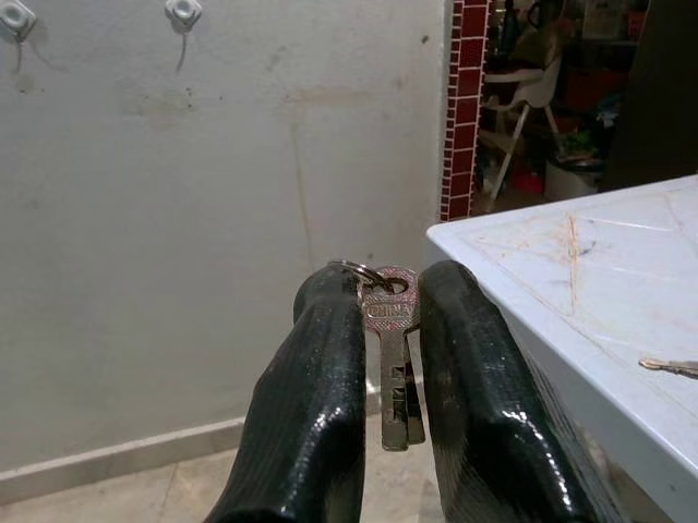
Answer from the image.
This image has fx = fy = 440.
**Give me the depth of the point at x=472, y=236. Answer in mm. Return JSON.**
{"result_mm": 486}

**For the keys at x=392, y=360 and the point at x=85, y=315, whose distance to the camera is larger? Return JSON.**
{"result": "point at x=85, y=315"}

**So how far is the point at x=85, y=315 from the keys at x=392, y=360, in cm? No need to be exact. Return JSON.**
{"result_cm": 95}

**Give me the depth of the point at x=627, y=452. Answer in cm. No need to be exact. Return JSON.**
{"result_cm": 27}

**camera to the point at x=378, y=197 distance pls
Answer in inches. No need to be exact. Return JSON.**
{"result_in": 36}

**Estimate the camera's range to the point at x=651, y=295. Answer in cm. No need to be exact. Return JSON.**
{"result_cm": 37}

